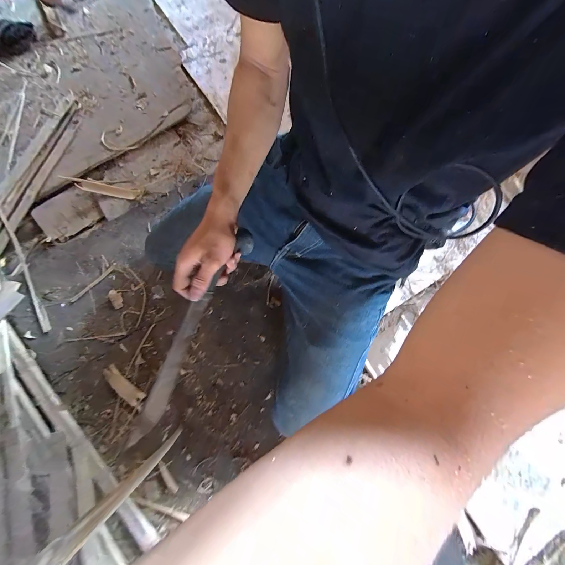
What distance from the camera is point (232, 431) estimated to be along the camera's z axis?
64.0cm

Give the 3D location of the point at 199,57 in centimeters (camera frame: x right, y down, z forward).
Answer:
(-30.4, -82.6, 91.2)

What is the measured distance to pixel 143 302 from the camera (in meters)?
0.728

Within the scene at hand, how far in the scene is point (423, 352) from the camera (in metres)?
0.141

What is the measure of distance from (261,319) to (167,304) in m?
0.284

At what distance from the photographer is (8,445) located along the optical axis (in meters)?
0.569

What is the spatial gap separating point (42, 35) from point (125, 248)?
37.73 inches

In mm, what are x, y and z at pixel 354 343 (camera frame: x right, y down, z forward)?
(135, 113, 461)

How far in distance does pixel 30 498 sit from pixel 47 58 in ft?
4.553

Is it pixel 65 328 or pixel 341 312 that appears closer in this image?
pixel 341 312

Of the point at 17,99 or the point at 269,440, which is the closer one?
the point at 269,440

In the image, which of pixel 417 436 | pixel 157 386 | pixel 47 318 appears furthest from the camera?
pixel 47 318

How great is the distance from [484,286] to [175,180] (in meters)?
0.868

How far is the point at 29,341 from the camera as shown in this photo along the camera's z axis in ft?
2.352

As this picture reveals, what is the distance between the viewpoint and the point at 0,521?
1.677 ft

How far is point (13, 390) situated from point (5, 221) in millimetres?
508

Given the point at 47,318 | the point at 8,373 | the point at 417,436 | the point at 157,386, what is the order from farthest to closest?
the point at 47,318
the point at 8,373
the point at 157,386
the point at 417,436

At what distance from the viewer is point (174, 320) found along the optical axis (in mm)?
725

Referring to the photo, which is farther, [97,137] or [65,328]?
[97,137]

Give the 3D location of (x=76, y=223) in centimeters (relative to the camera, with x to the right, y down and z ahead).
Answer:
(-66.2, -19.1, 79.9)

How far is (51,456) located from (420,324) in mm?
893

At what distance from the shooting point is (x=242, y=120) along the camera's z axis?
0.369 m

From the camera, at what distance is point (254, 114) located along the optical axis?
37.0cm
